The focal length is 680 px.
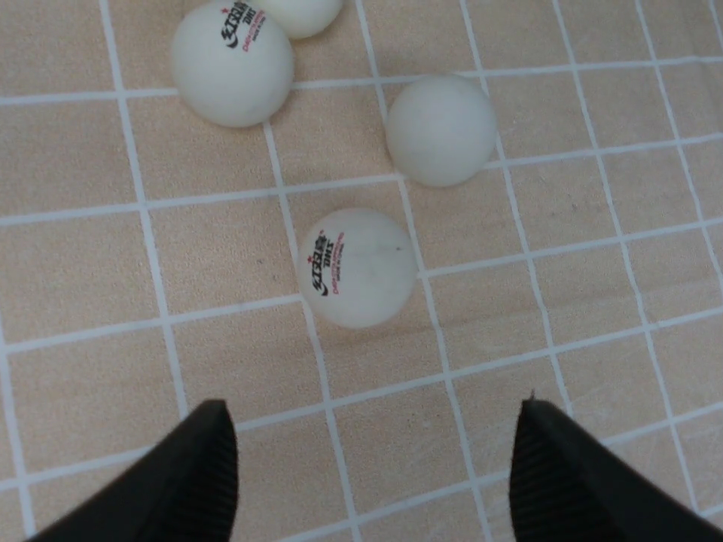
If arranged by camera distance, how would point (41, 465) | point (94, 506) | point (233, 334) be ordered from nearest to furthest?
1. point (94, 506)
2. point (41, 465)
3. point (233, 334)

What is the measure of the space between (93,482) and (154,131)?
0.114 m

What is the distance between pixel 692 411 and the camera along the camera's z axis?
0.282 meters

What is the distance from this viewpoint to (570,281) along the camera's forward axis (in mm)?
275

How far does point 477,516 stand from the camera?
0.239 meters

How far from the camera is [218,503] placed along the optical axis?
10.3 cm

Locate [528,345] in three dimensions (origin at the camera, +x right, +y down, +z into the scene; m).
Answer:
(0.064, 0.029, 0.262)

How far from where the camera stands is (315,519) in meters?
0.220

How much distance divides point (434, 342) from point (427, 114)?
0.081 metres

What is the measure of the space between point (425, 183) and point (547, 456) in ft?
0.516

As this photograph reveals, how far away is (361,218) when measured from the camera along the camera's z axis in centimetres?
21.3

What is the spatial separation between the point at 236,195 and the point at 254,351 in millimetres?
54

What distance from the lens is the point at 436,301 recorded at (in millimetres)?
253

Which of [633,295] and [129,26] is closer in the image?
[129,26]

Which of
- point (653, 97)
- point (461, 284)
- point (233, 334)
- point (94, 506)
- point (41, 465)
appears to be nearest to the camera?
point (94, 506)

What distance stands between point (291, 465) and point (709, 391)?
182 millimetres

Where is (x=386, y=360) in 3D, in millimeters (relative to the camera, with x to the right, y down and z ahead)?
(9, 32, 240)

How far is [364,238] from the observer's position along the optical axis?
0.208m

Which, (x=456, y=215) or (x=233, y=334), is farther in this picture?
(x=456, y=215)

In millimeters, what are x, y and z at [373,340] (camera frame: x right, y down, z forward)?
(4, 25, 240)

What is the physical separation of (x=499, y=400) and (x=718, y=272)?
0.128m

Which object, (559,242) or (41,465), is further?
(559,242)

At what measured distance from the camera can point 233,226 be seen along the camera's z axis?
232 millimetres
